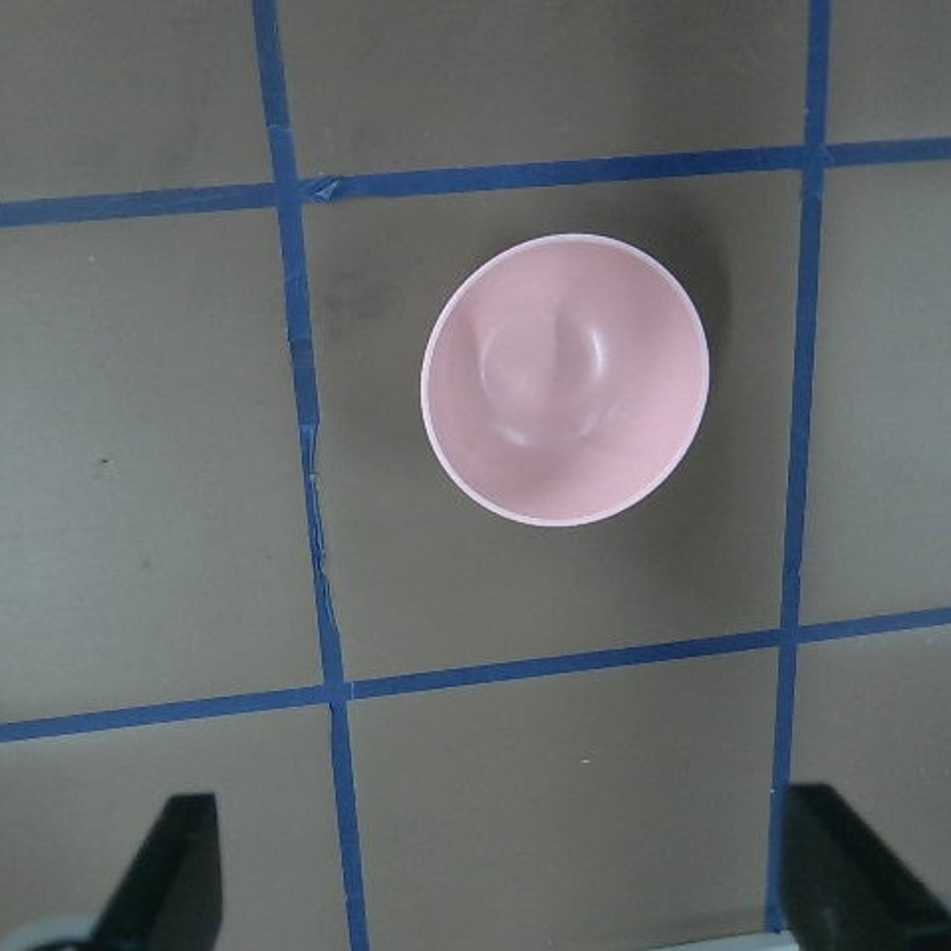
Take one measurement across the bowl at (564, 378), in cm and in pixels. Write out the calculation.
Physical size ~ 11.9 cm
Edge pixels: (459, 486), (669, 276)
Size in the image = sqrt((669 - 459)**2 + (486 - 276)**2) = 297 px
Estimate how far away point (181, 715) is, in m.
0.450
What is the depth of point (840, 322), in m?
0.435
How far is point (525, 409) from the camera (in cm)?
42.5
